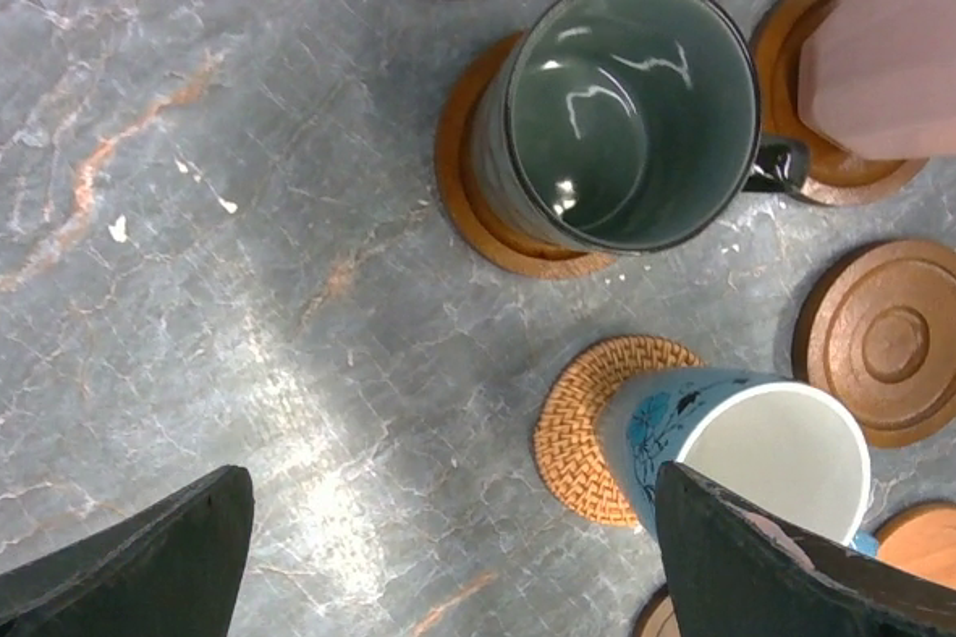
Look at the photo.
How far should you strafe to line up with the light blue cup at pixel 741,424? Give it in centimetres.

11.0 centimetres right

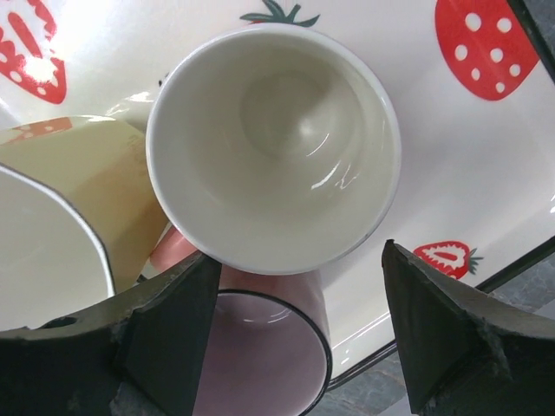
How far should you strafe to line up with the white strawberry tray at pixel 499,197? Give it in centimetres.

12.4 centimetres right

